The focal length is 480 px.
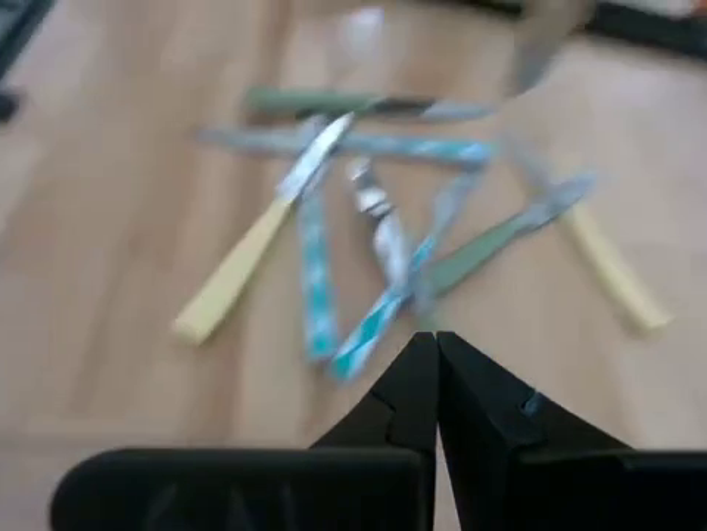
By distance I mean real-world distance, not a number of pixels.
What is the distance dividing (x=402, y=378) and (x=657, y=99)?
1.824ft

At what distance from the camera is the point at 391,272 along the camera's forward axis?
11.97 inches

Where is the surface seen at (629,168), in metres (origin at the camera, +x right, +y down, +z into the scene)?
(0.250, -0.087, 0.413)

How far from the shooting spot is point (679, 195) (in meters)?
0.405

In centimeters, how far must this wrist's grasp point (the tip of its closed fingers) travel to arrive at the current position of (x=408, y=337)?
17.8

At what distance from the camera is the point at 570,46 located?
51.8 cm

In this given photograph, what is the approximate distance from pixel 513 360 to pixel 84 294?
0.247 m

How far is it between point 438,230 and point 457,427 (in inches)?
10.13

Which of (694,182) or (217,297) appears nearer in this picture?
(217,297)

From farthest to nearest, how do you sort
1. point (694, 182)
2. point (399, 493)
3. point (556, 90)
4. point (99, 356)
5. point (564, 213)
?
1. point (556, 90)
2. point (694, 182)
3. point (564, 213)
4. point (99, 356)
5. point (399, 493)

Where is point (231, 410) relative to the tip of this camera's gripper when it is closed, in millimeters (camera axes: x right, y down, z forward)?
(-79, 55, 137)

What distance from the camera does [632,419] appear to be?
0.277m

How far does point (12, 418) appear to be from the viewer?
0.229 metres

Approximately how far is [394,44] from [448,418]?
0.438 meters

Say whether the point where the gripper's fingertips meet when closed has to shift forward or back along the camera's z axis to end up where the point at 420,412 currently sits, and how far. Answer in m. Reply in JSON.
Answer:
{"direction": "back", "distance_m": 0.041}

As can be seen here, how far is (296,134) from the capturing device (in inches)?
14.25

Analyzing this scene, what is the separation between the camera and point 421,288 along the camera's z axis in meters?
0.302

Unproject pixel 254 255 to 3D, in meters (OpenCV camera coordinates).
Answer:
(-0.059, -0.006, 0.294)

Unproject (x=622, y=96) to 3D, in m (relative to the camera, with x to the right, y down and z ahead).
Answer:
(0.283, -0.177, 0.479)

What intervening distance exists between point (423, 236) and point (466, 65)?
8.87 inches

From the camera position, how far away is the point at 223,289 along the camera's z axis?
277 mm

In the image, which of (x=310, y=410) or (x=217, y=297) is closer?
(x=310, y=410)

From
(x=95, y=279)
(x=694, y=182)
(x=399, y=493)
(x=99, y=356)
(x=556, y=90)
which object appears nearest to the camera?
(x=399, y=493)

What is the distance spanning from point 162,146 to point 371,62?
0.202m

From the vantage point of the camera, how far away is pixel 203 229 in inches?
11.92

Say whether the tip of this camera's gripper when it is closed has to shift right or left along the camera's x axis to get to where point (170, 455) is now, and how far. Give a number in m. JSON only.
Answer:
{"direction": "left", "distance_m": 0.032}

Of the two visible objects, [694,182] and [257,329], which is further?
[694,182]
